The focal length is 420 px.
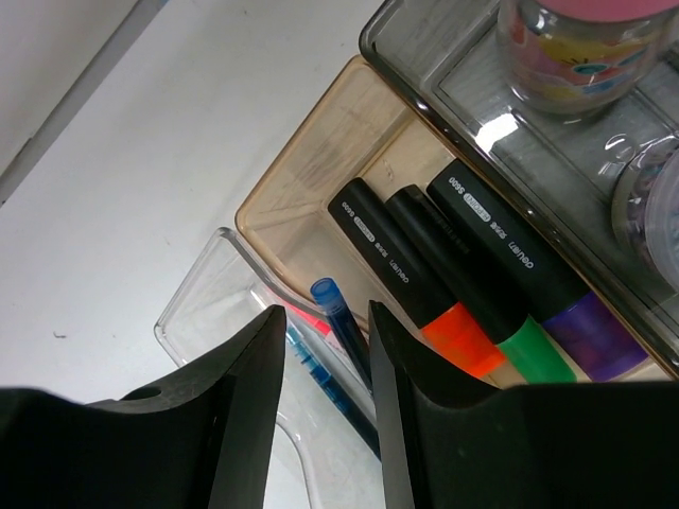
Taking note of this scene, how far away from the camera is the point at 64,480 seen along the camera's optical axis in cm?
3.7

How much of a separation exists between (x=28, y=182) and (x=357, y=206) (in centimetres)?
28.5

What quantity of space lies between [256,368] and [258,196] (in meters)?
0.080

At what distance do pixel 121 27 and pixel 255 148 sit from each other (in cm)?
11.9

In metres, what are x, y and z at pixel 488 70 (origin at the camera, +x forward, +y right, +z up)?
(0.167, 0.059, 0.075)

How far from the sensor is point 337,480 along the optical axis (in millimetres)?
254

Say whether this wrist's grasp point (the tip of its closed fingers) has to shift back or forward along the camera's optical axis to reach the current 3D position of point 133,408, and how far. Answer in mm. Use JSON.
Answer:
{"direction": "back", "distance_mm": 94}

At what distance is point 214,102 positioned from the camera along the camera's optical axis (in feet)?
0.760

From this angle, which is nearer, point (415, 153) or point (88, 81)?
point (415, 153)

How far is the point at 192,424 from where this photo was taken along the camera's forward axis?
5.7cm

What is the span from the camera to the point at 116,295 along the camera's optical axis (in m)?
0.304

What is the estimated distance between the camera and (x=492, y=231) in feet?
0.557

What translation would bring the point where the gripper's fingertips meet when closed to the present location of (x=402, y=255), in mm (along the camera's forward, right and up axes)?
(39, 33, 20)

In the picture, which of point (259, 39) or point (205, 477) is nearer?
point (205, 477)

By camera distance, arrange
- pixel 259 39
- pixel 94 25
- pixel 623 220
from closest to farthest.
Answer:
pixel 623 220 → pixel 259 39 → pixel 94 25

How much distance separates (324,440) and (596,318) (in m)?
0.167

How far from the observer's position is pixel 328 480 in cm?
25.7

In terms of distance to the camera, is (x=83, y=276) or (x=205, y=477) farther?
(x=83, y=276)

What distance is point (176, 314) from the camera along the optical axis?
282 mm

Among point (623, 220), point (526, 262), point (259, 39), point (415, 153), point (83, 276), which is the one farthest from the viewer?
point (83, 276)

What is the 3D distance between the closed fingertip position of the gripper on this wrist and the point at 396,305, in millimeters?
70

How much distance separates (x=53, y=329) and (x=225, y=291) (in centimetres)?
20.0

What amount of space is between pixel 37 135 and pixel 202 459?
34.0 cm

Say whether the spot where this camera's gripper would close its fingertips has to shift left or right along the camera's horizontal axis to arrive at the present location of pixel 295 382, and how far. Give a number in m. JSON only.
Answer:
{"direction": "left", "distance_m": 0.022}

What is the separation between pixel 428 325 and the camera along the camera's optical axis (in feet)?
0.617

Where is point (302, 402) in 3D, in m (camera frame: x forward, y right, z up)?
(0.252, -0.023, -0.087)

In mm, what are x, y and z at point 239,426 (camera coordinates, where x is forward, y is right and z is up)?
(80, -20, -32)
